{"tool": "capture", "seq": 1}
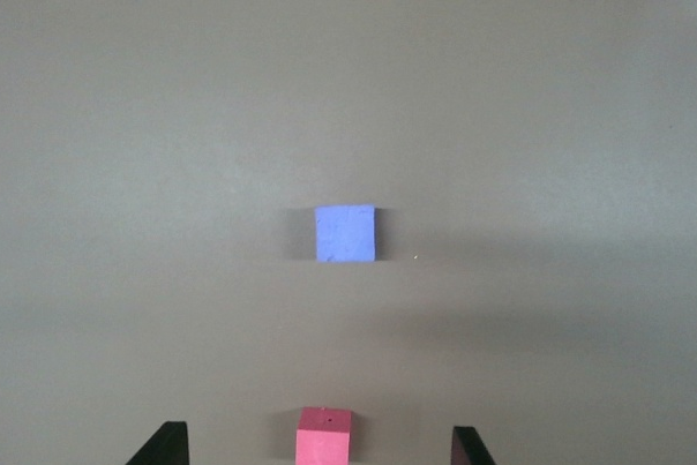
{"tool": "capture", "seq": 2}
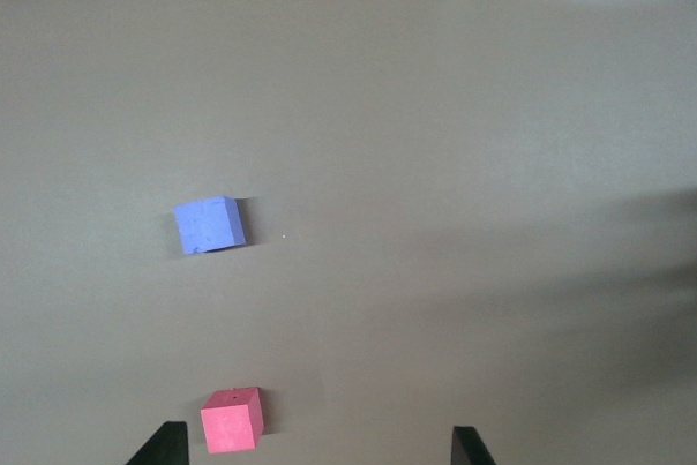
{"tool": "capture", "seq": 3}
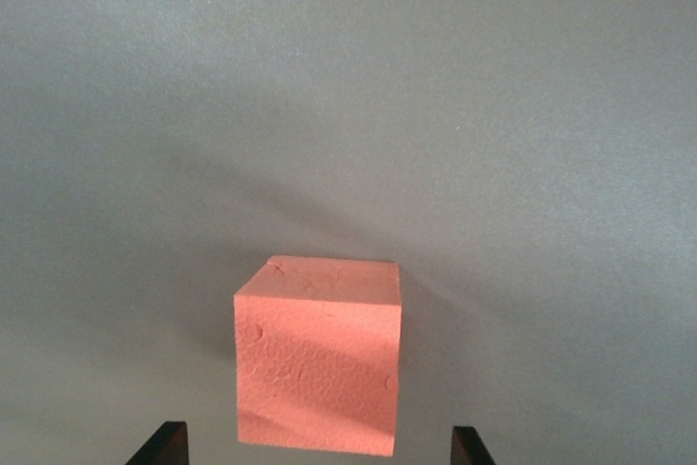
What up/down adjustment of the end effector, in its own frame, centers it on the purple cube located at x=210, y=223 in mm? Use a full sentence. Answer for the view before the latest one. In the gripper frame, the vertical correction needed to align with the purple cube located at x=210, y=223 is 99 millimeters up.
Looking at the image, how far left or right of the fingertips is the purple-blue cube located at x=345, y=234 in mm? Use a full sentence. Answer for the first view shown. Measured left/right from the fingertips, the purple-blue cube located at x=345, y=234 sits 7 millimeters to the right.
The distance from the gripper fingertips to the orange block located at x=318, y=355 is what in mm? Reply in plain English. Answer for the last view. Distance from the fingertips to the orange block located at x=318, y=355: 38 millimeters.
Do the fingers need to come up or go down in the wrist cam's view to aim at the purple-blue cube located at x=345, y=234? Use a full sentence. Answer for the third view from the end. In the camera picture, the vertical way to aim at the purple-blue cube located at x=345, y=234 is up.
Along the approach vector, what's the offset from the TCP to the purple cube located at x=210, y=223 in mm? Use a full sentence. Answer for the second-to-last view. Projected onto the approach axis, the distance from the fingertips to the purple cube located at x=210, y=223 comes to 368 millimeters.
